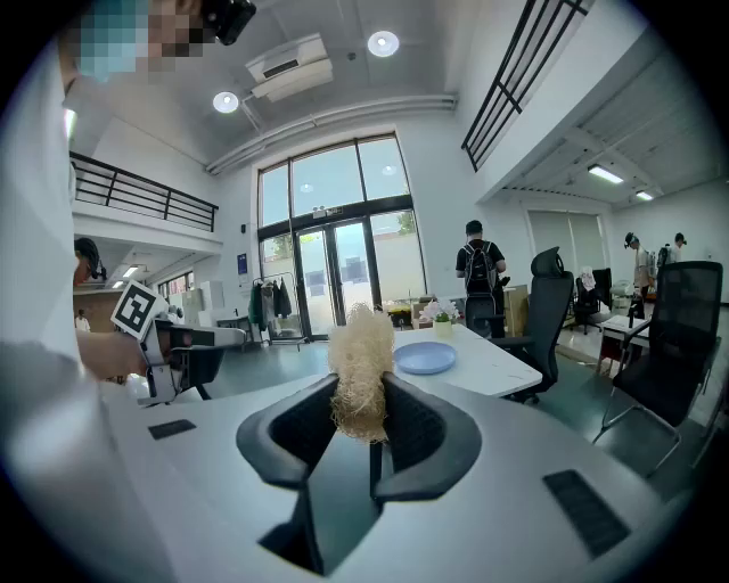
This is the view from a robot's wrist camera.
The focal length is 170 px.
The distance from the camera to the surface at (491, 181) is 2.08 m.
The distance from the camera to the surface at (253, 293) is 3.12 m.
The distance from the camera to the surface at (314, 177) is 3.47 m.
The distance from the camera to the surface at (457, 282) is 2.77 m.
